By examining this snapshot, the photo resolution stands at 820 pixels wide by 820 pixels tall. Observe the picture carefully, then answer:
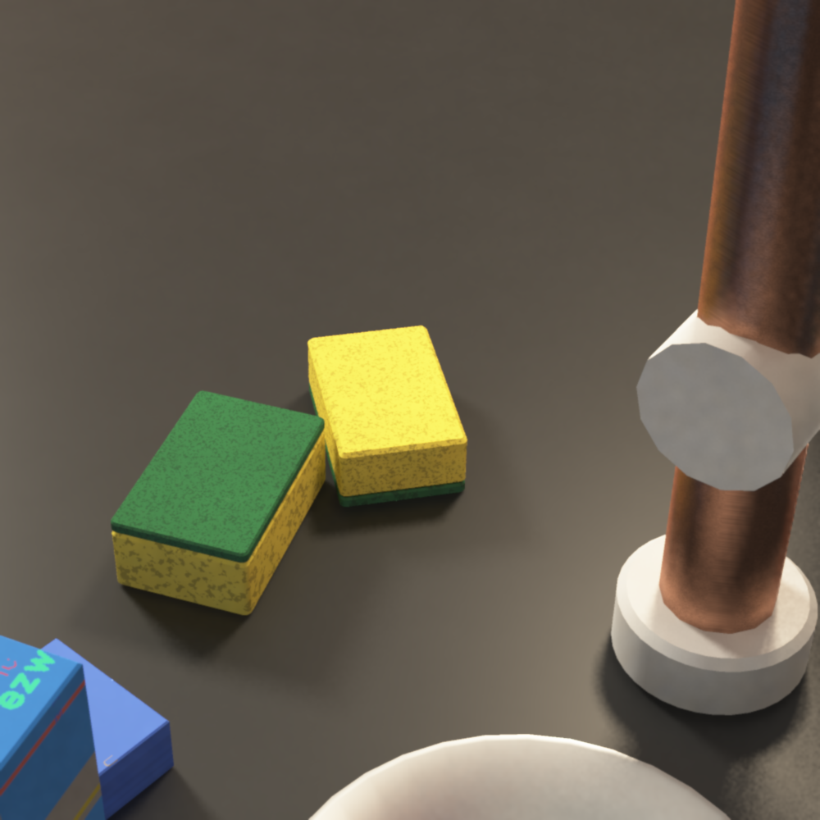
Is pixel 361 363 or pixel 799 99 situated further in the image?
pixel 361 363

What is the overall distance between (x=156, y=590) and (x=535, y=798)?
0.208 meters

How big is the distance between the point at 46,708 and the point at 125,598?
422mm

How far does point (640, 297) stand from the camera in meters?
1.022

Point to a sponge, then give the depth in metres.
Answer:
(386, 416), 0.882 metres

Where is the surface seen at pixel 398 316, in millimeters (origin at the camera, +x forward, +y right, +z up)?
(1005, -6, 52)

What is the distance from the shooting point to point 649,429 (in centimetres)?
71.4

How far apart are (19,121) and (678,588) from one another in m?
0.597

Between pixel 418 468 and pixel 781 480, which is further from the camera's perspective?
pixel 418 468

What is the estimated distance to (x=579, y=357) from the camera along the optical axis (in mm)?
978

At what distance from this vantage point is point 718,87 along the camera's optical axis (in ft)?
3.974

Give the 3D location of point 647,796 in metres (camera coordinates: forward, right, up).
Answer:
(0.726, 0.095, -0.155)

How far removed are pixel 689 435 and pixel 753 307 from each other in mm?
63

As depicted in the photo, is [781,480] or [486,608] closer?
[781,480]

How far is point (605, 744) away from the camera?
76.8 centimetres

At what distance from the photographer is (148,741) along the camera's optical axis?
2.401 feet

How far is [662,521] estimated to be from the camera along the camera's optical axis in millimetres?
878

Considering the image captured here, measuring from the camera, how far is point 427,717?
77.9cm
